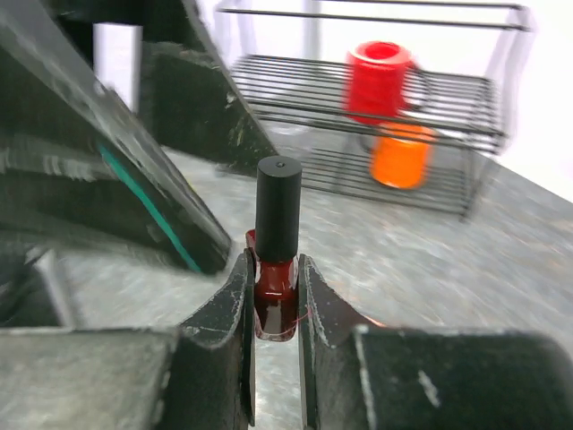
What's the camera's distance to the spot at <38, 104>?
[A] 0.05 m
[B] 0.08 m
[B]
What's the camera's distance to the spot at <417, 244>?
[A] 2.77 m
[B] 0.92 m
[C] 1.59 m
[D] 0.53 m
[D]
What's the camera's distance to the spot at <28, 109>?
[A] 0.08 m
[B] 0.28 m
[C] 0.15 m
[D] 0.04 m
[A]
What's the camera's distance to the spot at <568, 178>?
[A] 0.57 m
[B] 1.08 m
[A]
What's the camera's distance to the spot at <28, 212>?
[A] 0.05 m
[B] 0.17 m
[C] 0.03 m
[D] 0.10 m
[D]
